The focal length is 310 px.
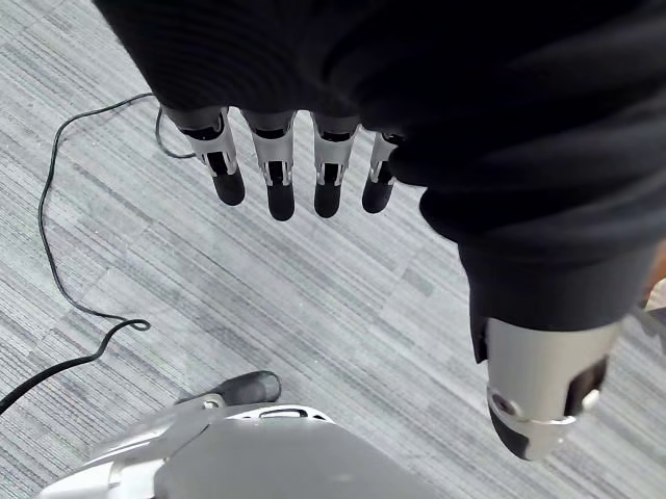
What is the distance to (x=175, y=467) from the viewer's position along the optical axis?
0.184 meters

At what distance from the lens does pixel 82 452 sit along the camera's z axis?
48.4 cm

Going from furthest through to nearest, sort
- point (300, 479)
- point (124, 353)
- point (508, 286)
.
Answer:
point (124, 353)
point (300, 479)
point (508, 286)

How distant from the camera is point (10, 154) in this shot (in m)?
0.556

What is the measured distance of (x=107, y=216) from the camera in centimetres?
56.6

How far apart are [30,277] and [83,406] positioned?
0.233 metres

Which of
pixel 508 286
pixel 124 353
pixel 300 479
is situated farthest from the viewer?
pixel 124 353

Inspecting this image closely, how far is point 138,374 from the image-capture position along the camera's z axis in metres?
0.521

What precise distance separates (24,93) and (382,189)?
79.2 cm

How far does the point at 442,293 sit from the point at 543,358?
61.3 cm

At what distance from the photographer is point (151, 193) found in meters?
0.588

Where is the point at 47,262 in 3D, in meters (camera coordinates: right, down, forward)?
(-0.498, 0.005, 0.533)

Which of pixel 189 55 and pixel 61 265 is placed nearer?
pixel 189 55

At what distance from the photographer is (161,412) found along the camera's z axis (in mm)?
515

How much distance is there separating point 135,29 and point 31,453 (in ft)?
2.234

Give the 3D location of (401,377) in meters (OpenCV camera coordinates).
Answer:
(0.113, 0.225, 0.599)

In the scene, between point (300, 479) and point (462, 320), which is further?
point (462, 320)

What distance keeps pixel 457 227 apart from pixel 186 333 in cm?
58.1

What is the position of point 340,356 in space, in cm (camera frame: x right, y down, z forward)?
(-0.2, 18.0, 58.7)

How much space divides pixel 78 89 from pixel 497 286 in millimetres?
829

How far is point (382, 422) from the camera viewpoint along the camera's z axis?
0.573 meters

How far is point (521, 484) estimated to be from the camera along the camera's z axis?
59.7 centimetres

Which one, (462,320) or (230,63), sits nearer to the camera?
(230,63)
